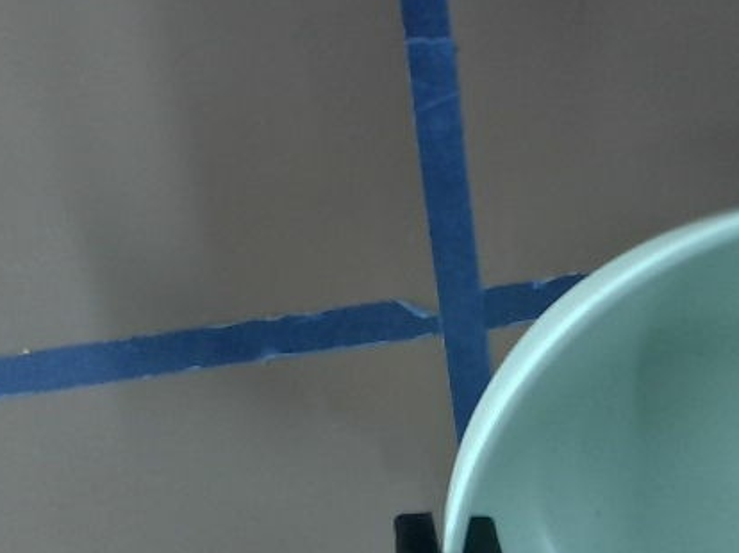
**Question:** What's the z-distance of the spot at (x=441, y=216) from the camera, in mm? Use a full sentence.
**Answer:** The distance between the camera and the spot at (x=441, y=216) comes out to 182 mm.

**Question:** Report the depth difference of the spot at (x=561, y=168) with respect to the spot at (x=532, y=357). (Unit: mm) Use a full sentence.
**Answer:** The depth of the spot at (x=561, y=168) minus the depth of the spot at (x=532, y=357) comes out to 27 mm.

**Question:** Let me check the distance from the spot at (x=152, y=466) to the spot at (x=297, y=188). (Unit: mm) Use a full sentence.
**Answer:** The estimated distance from the spot at (x=297, y=188) to the spot at (x=152, y=466) is 73 mm.

